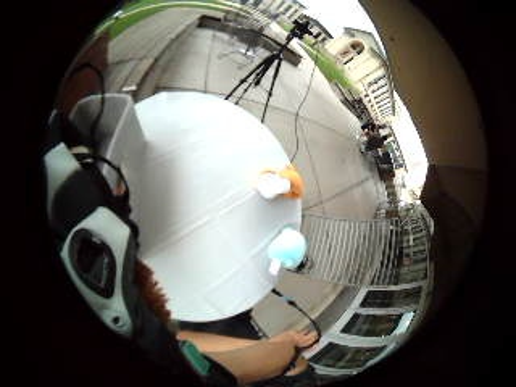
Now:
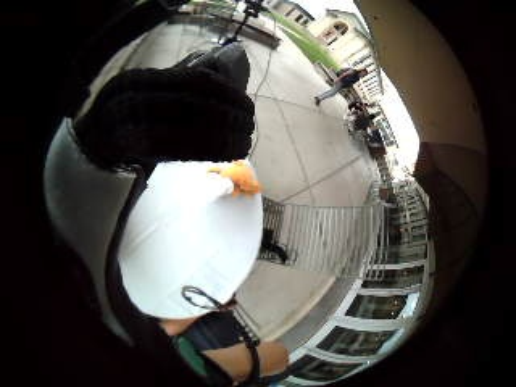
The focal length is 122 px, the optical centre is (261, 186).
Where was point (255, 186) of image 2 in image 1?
[300, 191]
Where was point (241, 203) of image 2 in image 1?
[286, 207]
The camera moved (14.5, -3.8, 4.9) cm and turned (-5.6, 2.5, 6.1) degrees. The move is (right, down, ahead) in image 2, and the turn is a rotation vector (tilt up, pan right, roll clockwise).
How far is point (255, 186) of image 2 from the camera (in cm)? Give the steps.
In image 1: (300, 191)
Lens distortion: small
Corrected for the turn = (300, 191) rotated by (5.6, -2.5, -6.1) degrees = (294, 175)
Parallax in x = 294 - 255 = 39 px
Pixels from centre = 294 - 261 = 33 px
Depth = (focal length × move right - pixels from centre × move ahead) / parallax = (122 × 14.5 - 33 × 4.9) / 39 = (1769 - 161.7) / 39 = 1607.3 / 39 = 41.2 cm
